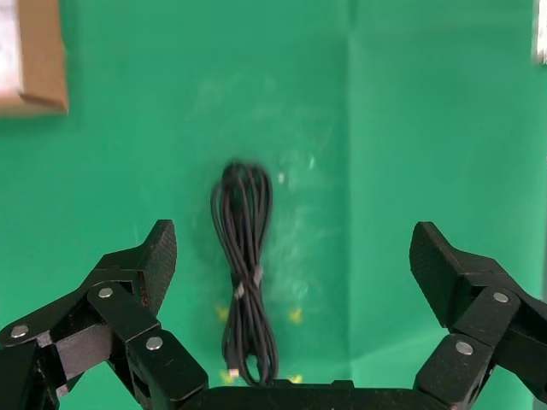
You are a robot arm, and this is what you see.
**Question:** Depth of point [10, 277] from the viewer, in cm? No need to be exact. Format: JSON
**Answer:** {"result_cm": 33}

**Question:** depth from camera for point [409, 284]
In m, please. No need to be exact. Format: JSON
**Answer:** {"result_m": 0.30}

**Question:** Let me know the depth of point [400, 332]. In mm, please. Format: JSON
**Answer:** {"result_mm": 304}

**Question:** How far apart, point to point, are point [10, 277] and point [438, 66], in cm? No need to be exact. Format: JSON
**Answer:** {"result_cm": 41}

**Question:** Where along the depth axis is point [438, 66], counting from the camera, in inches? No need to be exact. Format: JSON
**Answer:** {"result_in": 11}

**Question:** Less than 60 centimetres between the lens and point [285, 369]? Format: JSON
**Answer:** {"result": true}

